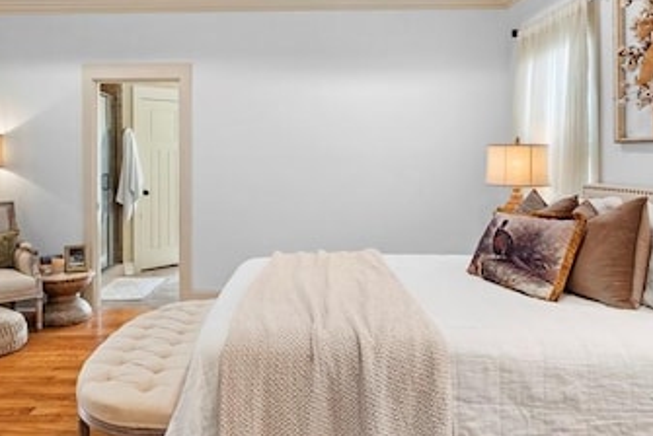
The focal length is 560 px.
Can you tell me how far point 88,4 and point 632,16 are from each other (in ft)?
13.0

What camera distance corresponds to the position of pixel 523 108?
13.9ft

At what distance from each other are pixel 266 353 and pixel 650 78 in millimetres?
2219

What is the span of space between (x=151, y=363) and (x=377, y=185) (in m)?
2.80

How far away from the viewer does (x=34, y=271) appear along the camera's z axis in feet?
13.3

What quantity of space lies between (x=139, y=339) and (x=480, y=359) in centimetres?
147

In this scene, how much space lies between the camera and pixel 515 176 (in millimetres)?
3854

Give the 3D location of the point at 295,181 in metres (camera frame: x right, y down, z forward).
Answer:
(-0.27, -0.32, 4.65)

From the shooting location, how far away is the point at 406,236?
186 inches

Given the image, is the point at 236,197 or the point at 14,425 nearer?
the point at 14,425

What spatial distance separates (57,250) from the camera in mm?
4628

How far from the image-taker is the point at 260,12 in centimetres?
447

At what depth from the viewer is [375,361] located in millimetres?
1763

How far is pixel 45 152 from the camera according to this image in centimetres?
455

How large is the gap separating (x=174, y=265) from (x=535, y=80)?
14.6ft

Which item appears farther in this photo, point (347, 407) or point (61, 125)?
point (61, 125)

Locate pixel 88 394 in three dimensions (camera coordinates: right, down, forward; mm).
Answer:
(-867, 629, 2054)

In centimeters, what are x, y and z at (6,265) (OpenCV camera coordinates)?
(-242, 35, 413)

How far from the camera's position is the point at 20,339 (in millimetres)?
3692

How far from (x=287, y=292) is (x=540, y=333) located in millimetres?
914

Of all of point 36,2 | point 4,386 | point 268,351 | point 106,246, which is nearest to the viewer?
point 268,351

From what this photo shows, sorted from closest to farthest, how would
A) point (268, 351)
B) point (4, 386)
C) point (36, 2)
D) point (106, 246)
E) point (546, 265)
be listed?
point (268, 351) < point (546, 265) < point (4, 386) < point (36, 2) < point (106, 246)

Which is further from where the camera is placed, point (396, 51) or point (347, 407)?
point (396, 51)
